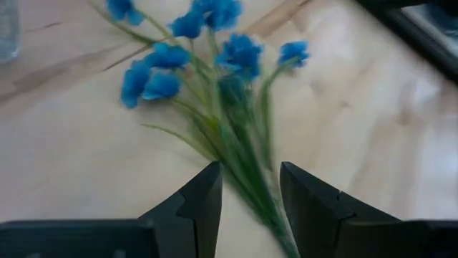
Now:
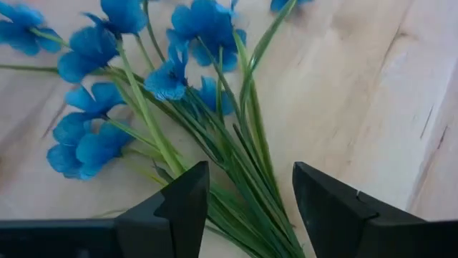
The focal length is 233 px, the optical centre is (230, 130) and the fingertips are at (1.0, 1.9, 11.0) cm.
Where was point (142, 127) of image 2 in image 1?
[194, 85]
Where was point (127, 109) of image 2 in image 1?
[189, 70]
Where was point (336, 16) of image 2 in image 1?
[312, 81]
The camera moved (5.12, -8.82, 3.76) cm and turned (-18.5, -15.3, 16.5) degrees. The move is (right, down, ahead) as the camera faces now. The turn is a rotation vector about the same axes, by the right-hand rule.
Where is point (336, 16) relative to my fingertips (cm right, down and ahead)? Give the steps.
Same point in image 1: (312, 81)
Lens distortion: small
With the camera's turn undone = (312, 81) rotated by (18.5, 15.3, -16.5) degrees = (375, -62)
Disparity in y = -62 - 16 = -78 px
Pixels from centre = -62 - 130 = -192 px
Depth = (focal length · move down - pixels from centre · move ahead) / disparity = (233 · (-8.82) - (-192) · 3.76) / (-78) = (-2055.06 - (-721.92)) / (-78) = -1333.14 / (-78) = 17.1 cm
Right of the camera = (x - centre x) · depth / focal length = (336 - 230) · 17.1 / 233 = 7.8 cm
Down from the camera = (y - centre y) · depth / focal length = (16 - 130) · 17.1 / 233 = -8.4 cm
From the fingertips = (right, down, depth) - fingertips = (7.8, -8.4, 17.1) - (1.0, 1.9, 11.0) = (6.8, -10.3, 6.1) cm
Between the fingers? no
